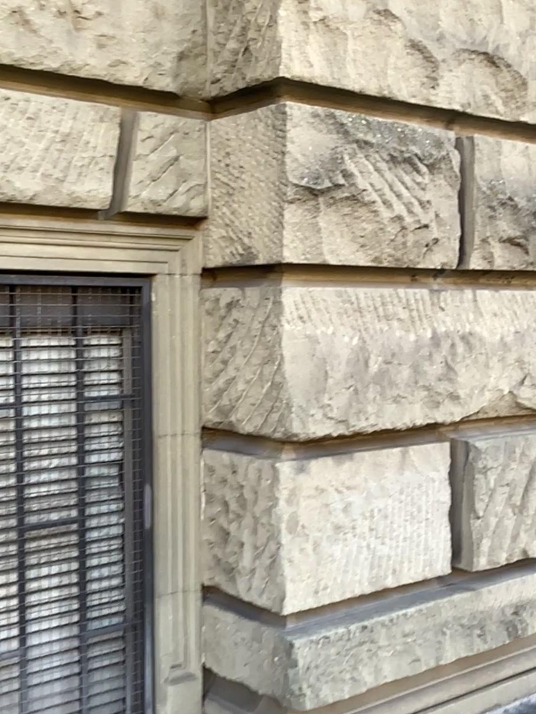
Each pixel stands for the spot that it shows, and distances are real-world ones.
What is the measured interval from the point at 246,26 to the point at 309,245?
66cm

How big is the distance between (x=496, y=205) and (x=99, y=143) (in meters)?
1.36

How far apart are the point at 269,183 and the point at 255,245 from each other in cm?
18

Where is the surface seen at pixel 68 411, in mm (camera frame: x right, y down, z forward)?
(-611, 165, 2894)

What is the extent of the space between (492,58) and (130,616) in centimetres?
219

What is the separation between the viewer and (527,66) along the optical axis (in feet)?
10.9

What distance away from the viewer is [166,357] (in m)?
2.90

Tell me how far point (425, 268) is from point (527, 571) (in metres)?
1.21

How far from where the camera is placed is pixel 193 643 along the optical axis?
2983 millimetres

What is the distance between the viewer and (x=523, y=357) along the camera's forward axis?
3358mm

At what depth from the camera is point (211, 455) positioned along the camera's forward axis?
9.31ft

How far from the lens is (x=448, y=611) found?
311cm

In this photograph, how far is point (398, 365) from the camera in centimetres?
297

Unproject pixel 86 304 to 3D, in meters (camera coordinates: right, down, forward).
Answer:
(-0.55, -0.16, 2.87)

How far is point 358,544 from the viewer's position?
9.58 ft

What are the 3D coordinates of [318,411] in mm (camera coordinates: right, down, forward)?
(146, 157, 2752)

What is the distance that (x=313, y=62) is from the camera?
9.02ft
